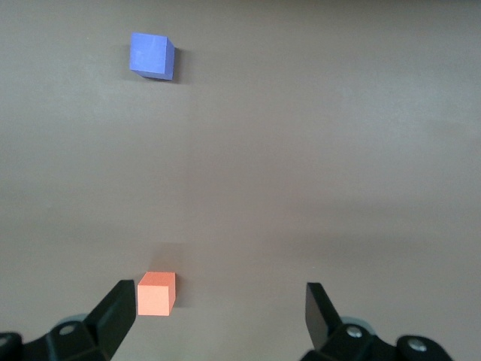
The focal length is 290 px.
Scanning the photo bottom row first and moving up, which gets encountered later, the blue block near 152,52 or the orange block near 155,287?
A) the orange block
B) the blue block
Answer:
B
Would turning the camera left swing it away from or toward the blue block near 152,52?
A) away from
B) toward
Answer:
B
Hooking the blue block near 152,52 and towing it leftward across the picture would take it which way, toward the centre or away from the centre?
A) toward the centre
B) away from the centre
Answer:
B
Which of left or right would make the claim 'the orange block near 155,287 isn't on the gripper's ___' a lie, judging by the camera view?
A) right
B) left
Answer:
B
